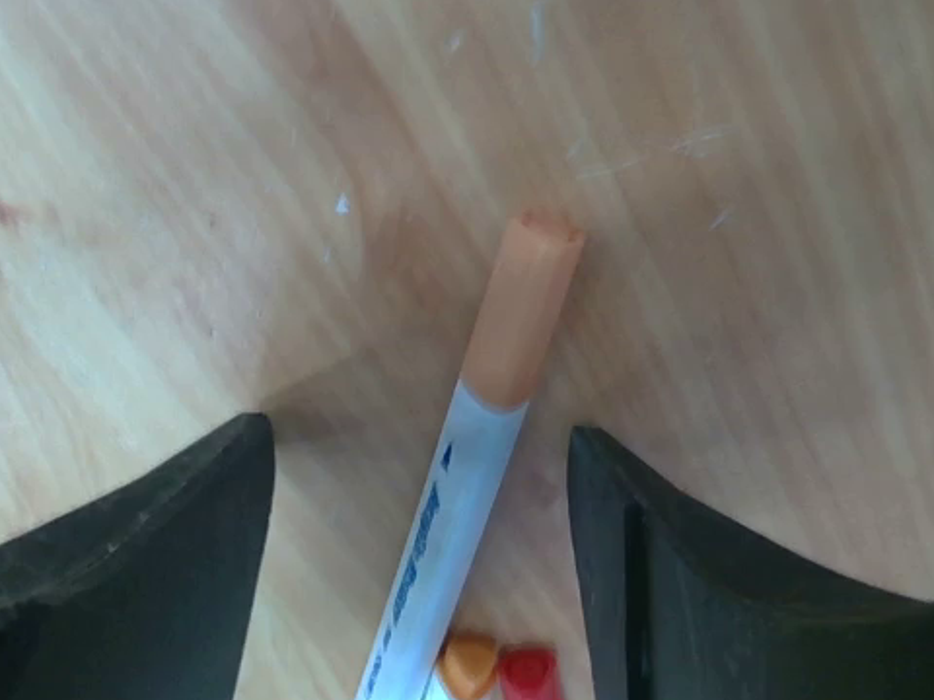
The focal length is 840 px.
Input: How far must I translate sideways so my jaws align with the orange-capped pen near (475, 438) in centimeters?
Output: My estimate is 1.0 cm to the right.
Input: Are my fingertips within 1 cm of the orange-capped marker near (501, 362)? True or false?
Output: False
